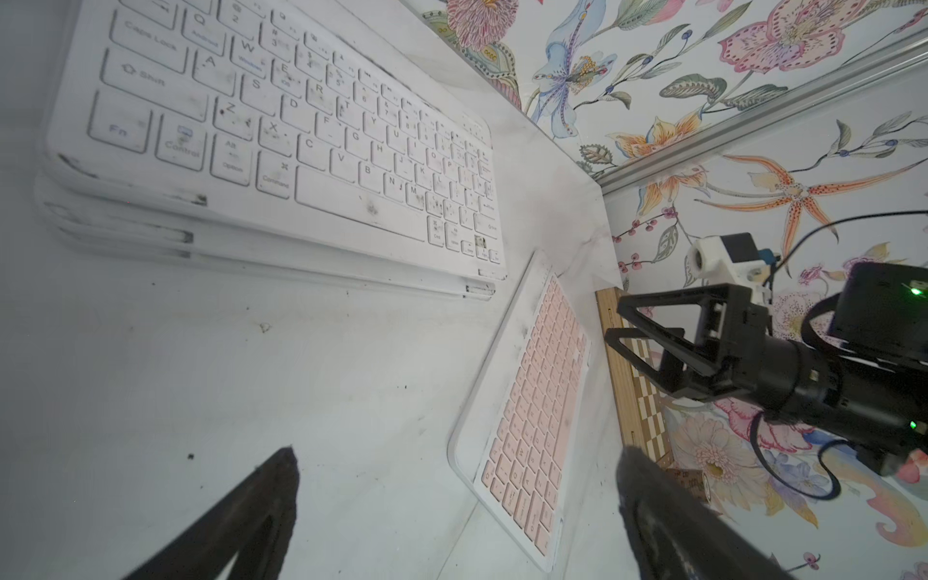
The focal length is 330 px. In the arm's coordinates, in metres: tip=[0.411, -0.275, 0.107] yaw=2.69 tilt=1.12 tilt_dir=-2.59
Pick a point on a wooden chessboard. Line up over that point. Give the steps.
Wooden chessboard: pixel (643, 429)
Spot straight below the gripper: (312, 452)
Gap right in the picture ≈ 0.426 m
Gap up in the picture ≈ 0.006 m
Picture right, in the arm's axes = (cos(yaw), sin(yaw)) = (cos(2.69), sin(2.69)) = (-0.900, 0.436)
Picture up, in the arm's axes = (-sin(yaw), cos(yaw)) = (-0.436, -0.900)
Move = gap right · picture right + gap up · picture up = 0.426 · (-0.900, 0.436) + 0.006 · (-0.436, -0.900) = (-0.386, 0.180) m
Goal = tip + move = (0.411, -0.275) + (-0.386, 0.180) = (0.025, -0.095) m
Distance to move = √((-0.386)² + 0.180²) = 0.426 m
Lined up already (within 0.02 m)? 0.426 ≥ 0.02, so no
